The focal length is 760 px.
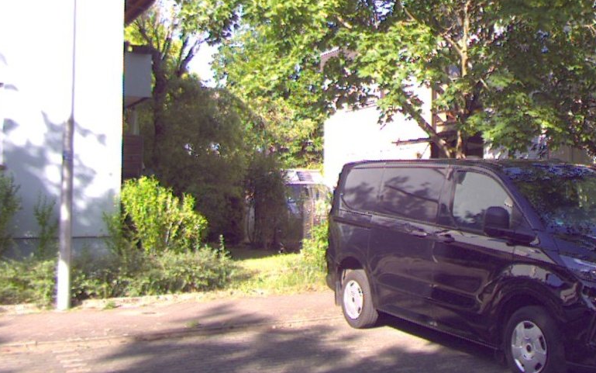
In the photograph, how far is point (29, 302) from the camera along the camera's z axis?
32.9 feet

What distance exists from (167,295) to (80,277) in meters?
1.14

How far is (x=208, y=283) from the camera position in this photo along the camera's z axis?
1131cm

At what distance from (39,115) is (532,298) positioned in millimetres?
9067

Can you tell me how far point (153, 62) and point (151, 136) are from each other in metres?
2.00

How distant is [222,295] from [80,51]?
510 cm

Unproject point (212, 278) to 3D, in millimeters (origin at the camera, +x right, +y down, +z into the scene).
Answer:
(-1215, 1284, 11335)

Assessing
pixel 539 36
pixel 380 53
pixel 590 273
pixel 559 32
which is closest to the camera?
pixel 590 273

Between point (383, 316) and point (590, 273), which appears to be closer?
point (590, 273)

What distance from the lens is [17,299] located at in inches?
394

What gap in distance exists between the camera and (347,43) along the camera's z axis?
9.82m

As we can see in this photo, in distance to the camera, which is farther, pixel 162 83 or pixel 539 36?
pixel 162 83

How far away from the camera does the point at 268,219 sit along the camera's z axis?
21348 mm

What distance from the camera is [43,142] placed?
12950 mm

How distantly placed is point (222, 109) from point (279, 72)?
8730 mm

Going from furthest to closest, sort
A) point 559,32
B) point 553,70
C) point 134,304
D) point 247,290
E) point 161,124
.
point 161,124
point 559,32
point 553,70
point 247,290
point 134,304

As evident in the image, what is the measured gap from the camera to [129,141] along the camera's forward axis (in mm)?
17104

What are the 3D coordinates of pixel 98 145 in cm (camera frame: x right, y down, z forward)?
(-333, -68, 1331)

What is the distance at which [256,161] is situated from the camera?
21.7 m

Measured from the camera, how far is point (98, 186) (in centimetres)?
1331

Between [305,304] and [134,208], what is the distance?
4.44 metres

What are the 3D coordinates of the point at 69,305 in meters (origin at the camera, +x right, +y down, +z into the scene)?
(-2.84, 1.44, 9.95)

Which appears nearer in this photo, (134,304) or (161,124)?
(134,304)
